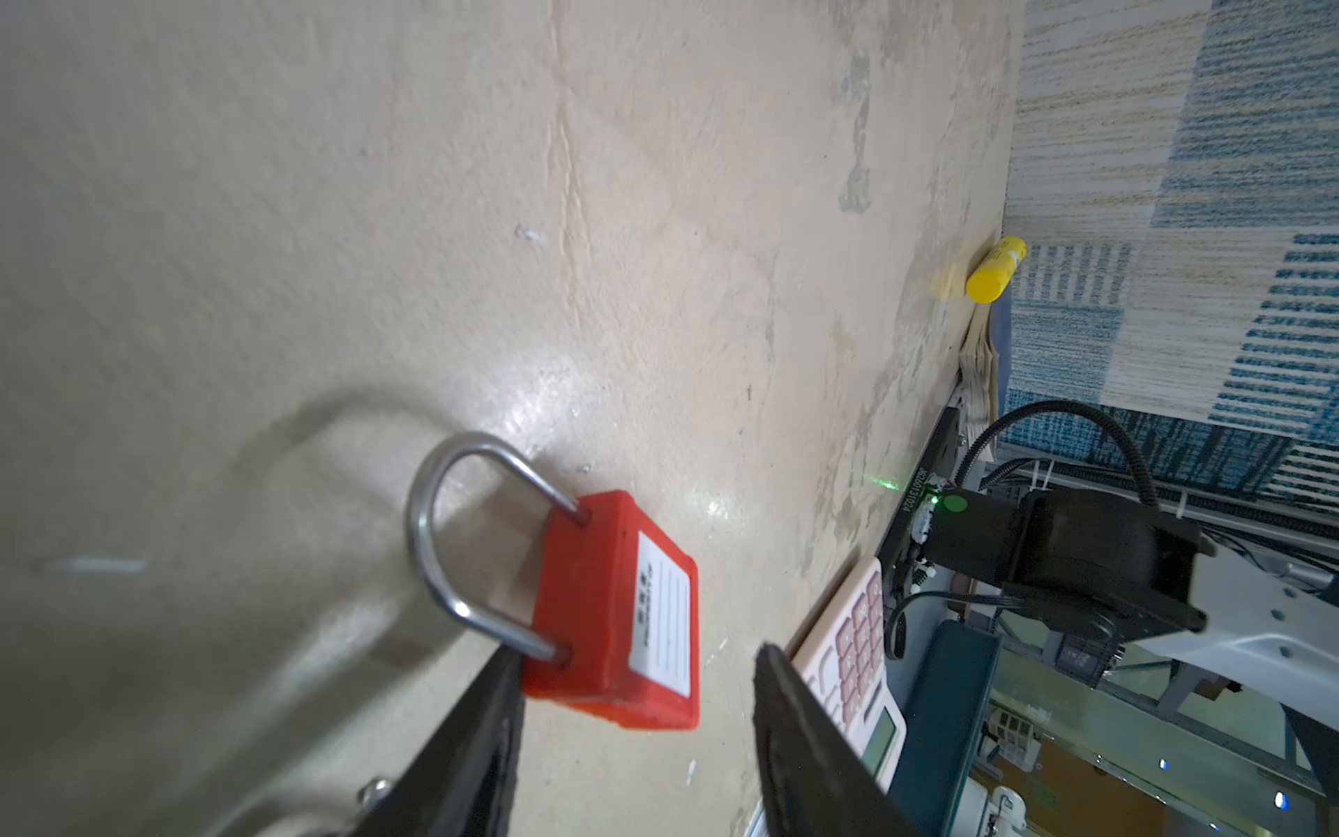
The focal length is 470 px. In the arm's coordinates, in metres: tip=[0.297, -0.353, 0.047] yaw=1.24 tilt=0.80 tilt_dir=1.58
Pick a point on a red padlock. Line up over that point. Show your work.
Red padlock: at (615, 608)
Where the gripper would land: (639, 675)
Offset right in the picture ≈ -0.002 m
Offset up in the picture ≈ 0.013 m
Picture right, in the arm's axes = (cos(yaw), sin(yaw)) = (cos(1.24), sin(1.24)) = (0.325, 0.946)
Picture up, in the arm's axes = (-sin(yaw), cos(yaw)) = (-0.946, 0.325)
Move = offset right × picture right + offset up × picture up = -0.002 × (0.325, 0.946) + 0.013 × (-0.946, 0.325) = (-0.013, 0.002) m
New position = tip + move = (0.297, -0.353) + (-0.013, 0.002) = (0.284, -0.351) m
Length of the move = √((-0.013)² + 0.002²) = 0.013 m
Lined up already (within 0.02 m)? 0.013 < 0.02, so yes
